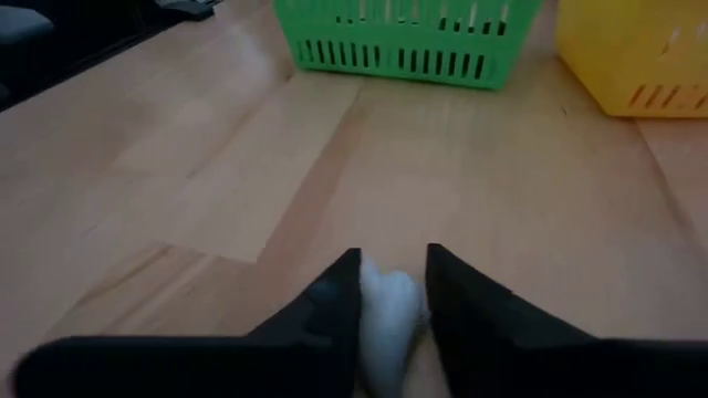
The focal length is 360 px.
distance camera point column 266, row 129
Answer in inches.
6.7 inches
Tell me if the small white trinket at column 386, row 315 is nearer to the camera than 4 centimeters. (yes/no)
No
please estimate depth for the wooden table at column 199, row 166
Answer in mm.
151 millimeters
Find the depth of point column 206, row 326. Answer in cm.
9.8 centimeters
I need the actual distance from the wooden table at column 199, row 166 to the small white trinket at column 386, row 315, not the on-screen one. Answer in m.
0.107 meters
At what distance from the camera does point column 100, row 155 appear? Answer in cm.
15.9 centimeters
